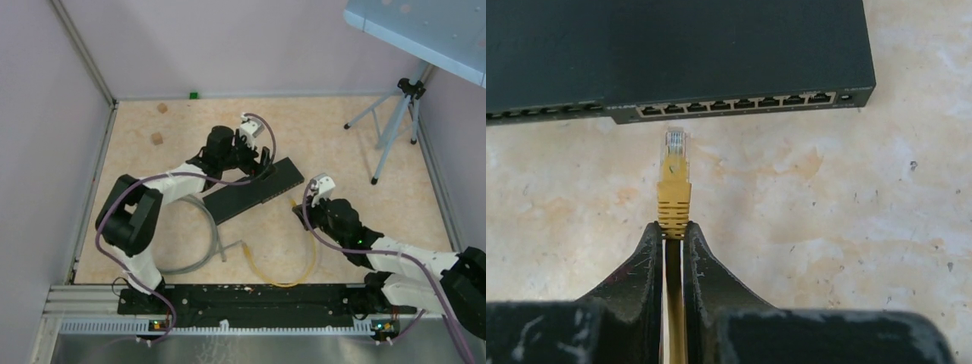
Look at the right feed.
- Tell me the distance from the viewpoint to pixel (x=537, y=169). (in centimeters)
- From the viewpoint of this photo, pixel (x=537, y=169) is 23.9 centimeters away.
- Where along the depth axis is pixel (x=927, y=12), counting from the camera? (in centimeters)
- Measured from the camera, pixel (x=927, y=12) is 24.8 centimeters away.
- Would you say pixel (x=711, y=257) is behind pixel (x=825, y=279), depth-wise, from the camera's view? Write 1 for yes and 0 for no.
- 0
- In this picture, how far from the camera is pixel (x=941, y=7)? (in centimeters)
- The distance between the lens and pixel (x=941, y=7) is 24.8 centimeters.
